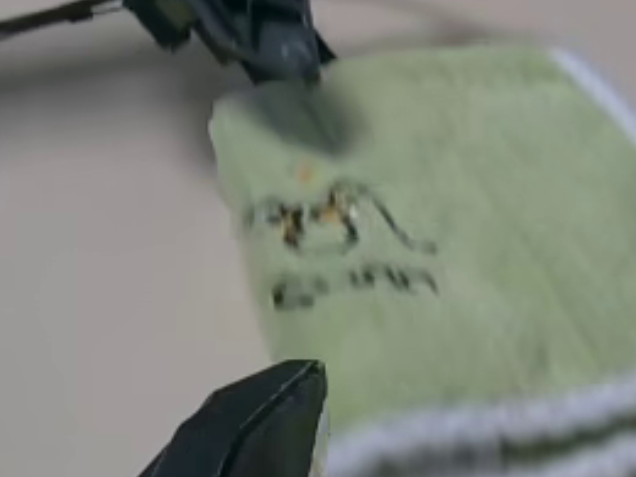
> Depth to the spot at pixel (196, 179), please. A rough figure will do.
0.33m or so.
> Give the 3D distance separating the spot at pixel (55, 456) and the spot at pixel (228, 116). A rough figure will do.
approx 0.12m
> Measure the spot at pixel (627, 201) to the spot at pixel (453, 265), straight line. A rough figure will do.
It comes to 0.06m.
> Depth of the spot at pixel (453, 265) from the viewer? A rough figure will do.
The camera is 0.25m from the spot at pixel (453, 265).
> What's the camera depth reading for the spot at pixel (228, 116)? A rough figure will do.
I'd estimate 0.31m.
